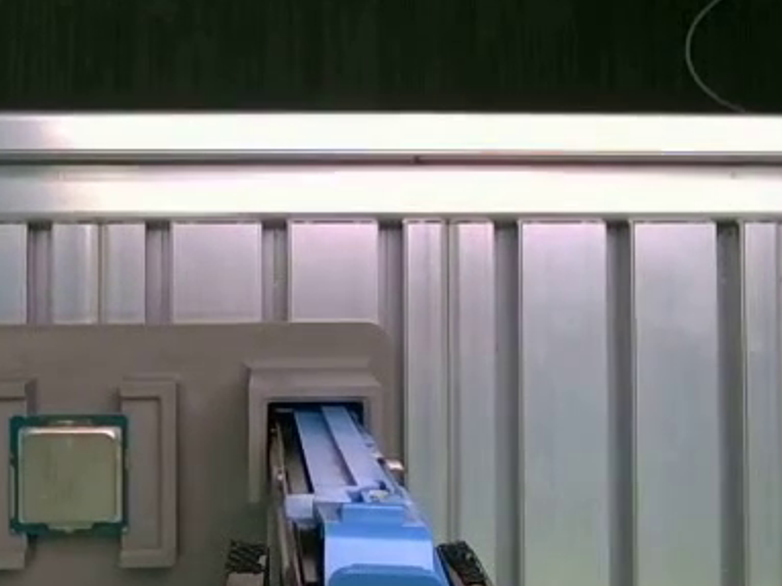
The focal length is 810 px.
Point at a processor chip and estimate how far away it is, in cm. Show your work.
Location: (68, 456)
Edges: (68, 417), (68, 531)
Size in pixels = 531 - 417 = 114 px
True size ≈ 3.5 cm
Depth = focal length * true size / size in pixels = 810 * 3.5 / 114 = 24.9 cm
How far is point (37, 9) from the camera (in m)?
1.08
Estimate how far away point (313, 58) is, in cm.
109.6
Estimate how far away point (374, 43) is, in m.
1.10
